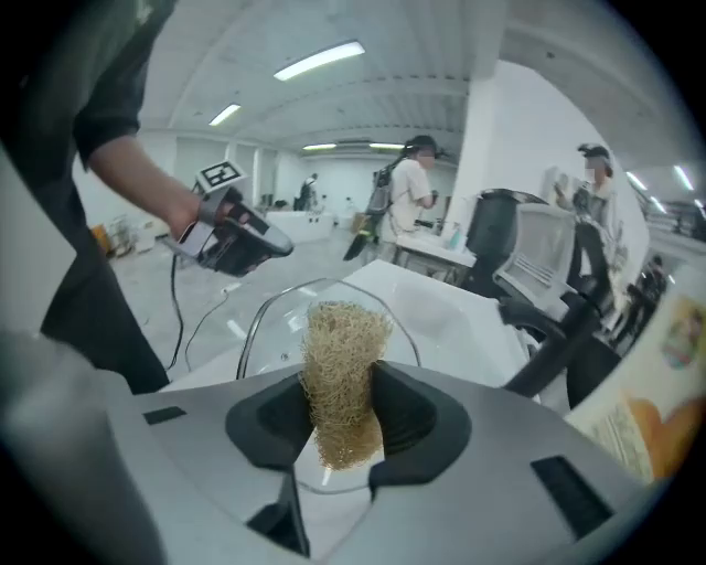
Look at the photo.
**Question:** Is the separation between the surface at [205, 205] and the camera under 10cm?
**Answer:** nope

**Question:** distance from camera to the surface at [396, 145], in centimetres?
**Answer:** 345.5cm

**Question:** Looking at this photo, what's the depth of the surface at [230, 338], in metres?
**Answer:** 1.200m

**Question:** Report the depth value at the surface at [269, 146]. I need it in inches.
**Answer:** 176.5in

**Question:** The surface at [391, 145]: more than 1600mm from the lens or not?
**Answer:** yep

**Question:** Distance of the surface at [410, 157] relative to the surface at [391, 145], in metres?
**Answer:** 3.536m

